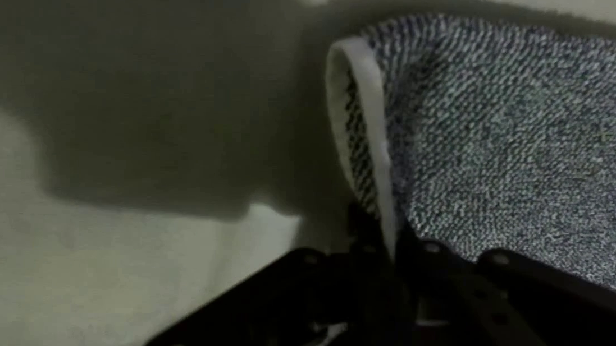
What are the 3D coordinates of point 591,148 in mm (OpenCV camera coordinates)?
(119, -10, 174)

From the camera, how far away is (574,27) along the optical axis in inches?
6.14

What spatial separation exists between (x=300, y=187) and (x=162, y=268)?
5.8 centimetres

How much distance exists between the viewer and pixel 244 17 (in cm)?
11.5

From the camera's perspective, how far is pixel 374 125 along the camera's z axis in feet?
0.39

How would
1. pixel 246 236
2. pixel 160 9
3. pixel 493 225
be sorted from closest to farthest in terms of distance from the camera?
pixel 160 9
pixel 246 236
pixel 493 225

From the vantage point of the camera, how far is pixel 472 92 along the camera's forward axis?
138mm

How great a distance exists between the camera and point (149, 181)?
5.06 inches

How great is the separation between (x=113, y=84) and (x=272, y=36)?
0.150 ft

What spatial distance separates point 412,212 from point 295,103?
0.200ft

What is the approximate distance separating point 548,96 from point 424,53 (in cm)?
5.8

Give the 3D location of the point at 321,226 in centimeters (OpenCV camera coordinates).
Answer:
(0.5, 2.1, 16.2)

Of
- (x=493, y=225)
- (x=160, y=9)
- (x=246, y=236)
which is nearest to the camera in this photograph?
(x=160, y=9)

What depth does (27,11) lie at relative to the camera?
9.8 cm

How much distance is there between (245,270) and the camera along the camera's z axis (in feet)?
0.53

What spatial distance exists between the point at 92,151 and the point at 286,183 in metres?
0.06

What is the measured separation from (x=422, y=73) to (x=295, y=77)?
39mm

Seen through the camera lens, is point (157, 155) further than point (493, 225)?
No

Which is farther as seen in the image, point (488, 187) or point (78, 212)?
point (488, 187)

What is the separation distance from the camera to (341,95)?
12.3 cm

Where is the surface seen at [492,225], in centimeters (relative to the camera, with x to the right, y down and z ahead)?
(7.9, 2.3, 17.5)

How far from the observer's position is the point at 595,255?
217mm
